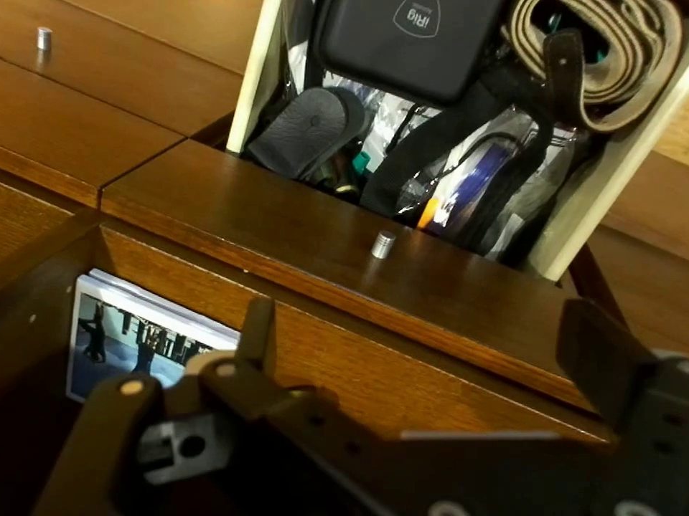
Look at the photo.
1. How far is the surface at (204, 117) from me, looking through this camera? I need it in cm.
46.8 centimetres
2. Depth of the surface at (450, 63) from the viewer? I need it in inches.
15.2 inches
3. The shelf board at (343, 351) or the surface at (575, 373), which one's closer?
The surface at (575, 373)
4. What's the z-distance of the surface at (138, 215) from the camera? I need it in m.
0.318 metres
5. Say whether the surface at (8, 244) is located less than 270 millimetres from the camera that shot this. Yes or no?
No
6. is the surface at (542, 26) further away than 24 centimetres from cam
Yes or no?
Yes
